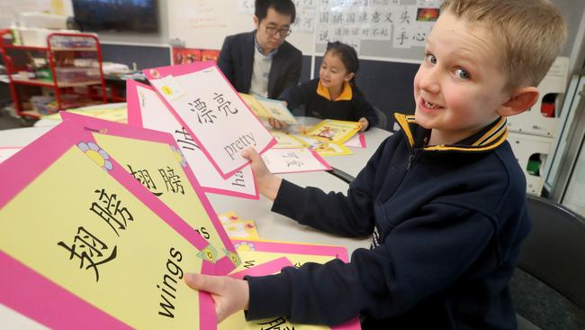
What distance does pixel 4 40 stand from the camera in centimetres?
269

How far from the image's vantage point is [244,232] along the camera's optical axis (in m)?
0.68

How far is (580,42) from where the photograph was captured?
2.07m

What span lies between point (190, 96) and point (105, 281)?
1.64 feet

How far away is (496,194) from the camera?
1.60 feet

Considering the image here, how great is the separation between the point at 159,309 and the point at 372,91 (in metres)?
2.59

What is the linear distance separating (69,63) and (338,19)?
227 centimetres

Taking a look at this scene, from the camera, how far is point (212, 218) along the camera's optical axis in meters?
0.48

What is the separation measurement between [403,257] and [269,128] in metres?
1.06

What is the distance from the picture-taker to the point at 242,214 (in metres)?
0.76

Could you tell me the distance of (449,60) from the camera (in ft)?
1.66

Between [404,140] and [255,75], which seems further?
[255,75]

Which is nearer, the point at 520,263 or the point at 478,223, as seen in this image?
the point at 478,223

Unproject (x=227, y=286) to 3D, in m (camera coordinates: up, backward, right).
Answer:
(-0.15, -0.43, -0.08)

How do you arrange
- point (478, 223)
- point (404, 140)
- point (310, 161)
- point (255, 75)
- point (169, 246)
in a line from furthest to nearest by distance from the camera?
point (255, 75) > point (310, 161) > point (404, 140) > point (478, 223) > point (169, 246)

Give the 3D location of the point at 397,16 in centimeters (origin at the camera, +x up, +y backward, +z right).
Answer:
(110, -248, 78)

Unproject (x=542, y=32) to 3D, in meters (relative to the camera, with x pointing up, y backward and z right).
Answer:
(0.20, -0.49, 0.37)

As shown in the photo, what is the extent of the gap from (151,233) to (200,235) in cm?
8

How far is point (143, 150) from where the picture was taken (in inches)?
17.5

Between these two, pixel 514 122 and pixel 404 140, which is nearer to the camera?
pixel 404 140

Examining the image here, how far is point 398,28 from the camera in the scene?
8.17ft

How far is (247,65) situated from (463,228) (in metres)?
1.66

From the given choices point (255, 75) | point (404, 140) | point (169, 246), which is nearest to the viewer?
point (169, 246)
